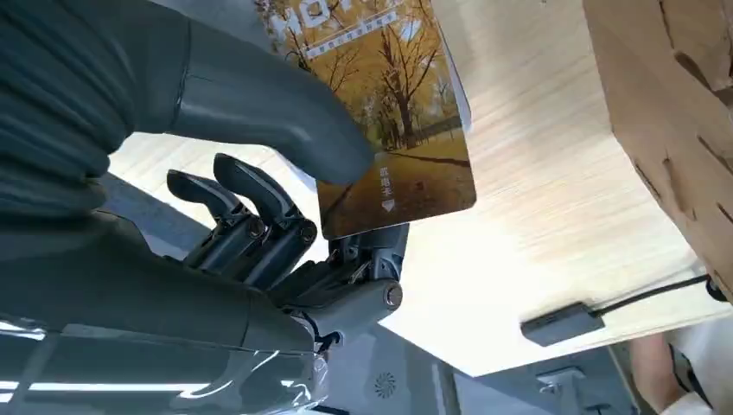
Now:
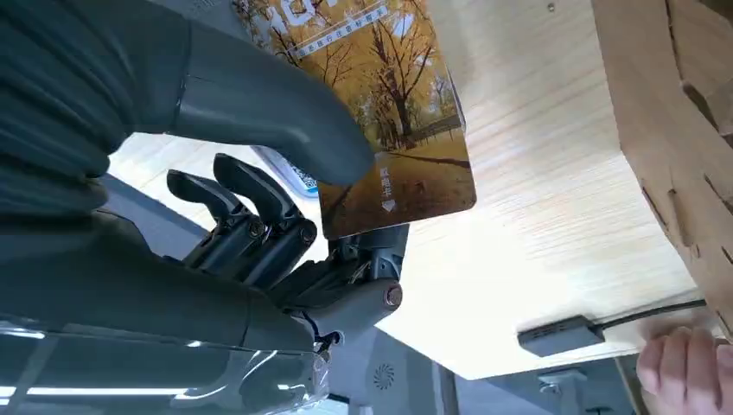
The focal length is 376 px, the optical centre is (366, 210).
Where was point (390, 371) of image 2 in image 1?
[391, 379]
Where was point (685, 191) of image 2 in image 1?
[678, 158]
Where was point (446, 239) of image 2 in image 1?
[449, 230]
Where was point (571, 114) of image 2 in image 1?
[565, 100]
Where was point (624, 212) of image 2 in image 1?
[617, 194]
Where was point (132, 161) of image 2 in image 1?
[143, 165]
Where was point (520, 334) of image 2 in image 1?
[523, 324]
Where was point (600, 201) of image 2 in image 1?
[594, 184]
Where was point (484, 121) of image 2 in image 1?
[484, 110]
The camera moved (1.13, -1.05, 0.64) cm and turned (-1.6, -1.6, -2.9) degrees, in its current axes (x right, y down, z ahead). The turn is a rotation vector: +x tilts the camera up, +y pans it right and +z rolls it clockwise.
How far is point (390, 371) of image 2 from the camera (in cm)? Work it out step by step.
Same point in image 1: (391, 379)
Lens distortion: small
With the camera's turn undone = (391, 379) rotated by (1.6, 1.6, 2.9) degrees = (393, 368)
Disparity in x = 393 − 390 = 3 px, too small to triangulate
Depth ≈ 135.5 cm
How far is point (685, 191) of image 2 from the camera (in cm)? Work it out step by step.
Same point in image 1: (678, 158)
Lens distortion: small
With the camera's turn undone = (678, 158) rotated by (1.6, 1.6, 2.9) degrees = (700, 162)
Disparity in y = 162 − 191 = -29 px
Pixels from centre = 162 − 210 = -48 px
Depth = (focal length × move down − pixels from centre × move ahead) / disparity = (376 × (-1.05) − (-48) × 0.64) / (-29) = (-394.8 − (-30.72)) / (-29) = -364.08 / (-29) = 12.6 cm
